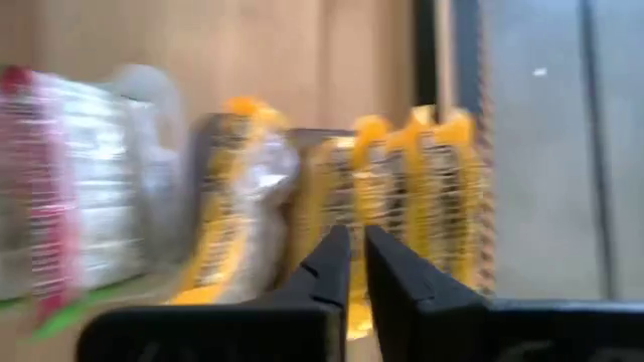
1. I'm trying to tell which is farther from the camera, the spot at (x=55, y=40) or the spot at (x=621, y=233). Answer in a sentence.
Given the spot at (x=55, y=40) and the spot at (x=621, y=233), the farther one from the lens is the spot at (x=621, y=233).
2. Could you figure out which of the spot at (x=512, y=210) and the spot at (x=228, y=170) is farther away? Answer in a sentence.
Ranking the spot at (x=512, y=210) and the spot at (x=228, y=170) by depth, the farther comes out as the spot at (x=512, y=210).
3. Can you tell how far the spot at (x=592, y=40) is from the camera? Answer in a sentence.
The range from the camera to the spot at (x=592, y=40) is 1.5 m.
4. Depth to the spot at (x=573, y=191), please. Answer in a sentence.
From the viewpoint of this photo, the spot at (x=573, y=191) is 1.4 m away.
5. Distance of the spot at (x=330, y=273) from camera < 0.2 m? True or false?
True.
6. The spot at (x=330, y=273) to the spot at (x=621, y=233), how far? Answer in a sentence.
The spot at (x=330, y=273) and the spot at (x=621, y=233) are 1.9 m apart.
